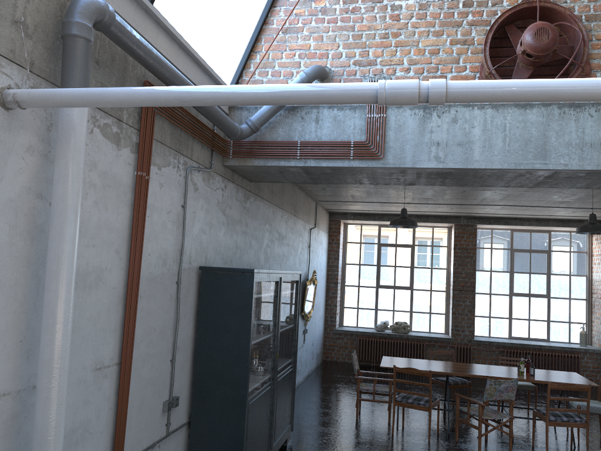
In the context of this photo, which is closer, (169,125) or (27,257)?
(27,257)

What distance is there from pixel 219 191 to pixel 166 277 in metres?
1.49

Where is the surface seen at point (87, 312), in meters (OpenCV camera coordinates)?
(-1.40, 0.57, 3.42)

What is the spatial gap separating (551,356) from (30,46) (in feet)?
42.2

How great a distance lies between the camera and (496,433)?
7938 mm

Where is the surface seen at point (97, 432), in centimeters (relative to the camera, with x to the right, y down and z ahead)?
(-140, 142, 358)

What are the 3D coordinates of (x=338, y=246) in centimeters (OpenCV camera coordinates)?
(101, 57, 1383)

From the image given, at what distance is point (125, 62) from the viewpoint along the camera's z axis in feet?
12.4

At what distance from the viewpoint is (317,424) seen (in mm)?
7862

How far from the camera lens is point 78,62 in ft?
9.39

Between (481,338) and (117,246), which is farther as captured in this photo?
(481,338)

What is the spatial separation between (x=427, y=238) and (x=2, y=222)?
1254 centimetres

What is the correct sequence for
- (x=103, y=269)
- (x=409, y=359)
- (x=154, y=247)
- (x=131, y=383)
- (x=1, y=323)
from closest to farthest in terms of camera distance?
(x=1, y=323)
(x=103, y=269)
(x=131, y=383)
(x=154, y=247)
(x=409, y=359)

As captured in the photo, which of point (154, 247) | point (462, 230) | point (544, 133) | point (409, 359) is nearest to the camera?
point (154, 247)

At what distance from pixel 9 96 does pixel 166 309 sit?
94.5 inches

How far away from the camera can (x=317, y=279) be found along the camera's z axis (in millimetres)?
12380

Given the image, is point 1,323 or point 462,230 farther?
point 462,230

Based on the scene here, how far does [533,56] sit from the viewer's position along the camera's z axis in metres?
5.11

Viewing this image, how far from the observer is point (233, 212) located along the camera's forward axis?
20.4 feet

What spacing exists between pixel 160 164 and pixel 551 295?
476 inches

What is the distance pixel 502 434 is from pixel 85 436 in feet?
21.4

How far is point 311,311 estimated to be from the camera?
1127 centimetres

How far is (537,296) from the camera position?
44.1ft
